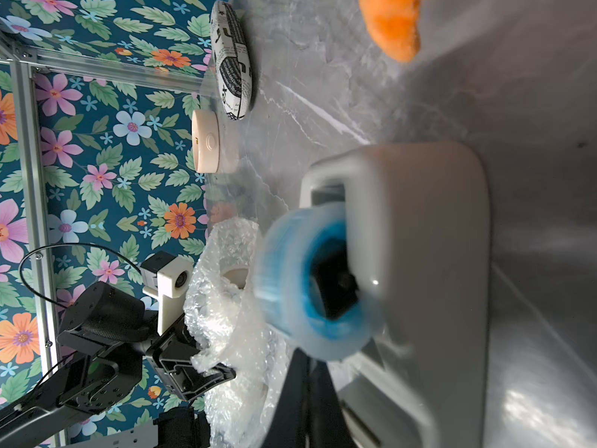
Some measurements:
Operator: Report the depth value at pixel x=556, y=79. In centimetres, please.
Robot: The camera is 7.1 cm from pixel x=556, y=79.
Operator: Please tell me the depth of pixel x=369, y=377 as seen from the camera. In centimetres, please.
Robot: It's roughly 10.9 cm from the lens.
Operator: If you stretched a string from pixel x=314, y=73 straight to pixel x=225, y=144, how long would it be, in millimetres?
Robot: ~312 mm
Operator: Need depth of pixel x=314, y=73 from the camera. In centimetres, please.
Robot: I'd say 18.4 cm.
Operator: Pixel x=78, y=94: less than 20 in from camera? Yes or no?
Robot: No.
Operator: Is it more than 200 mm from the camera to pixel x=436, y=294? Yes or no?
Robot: No.
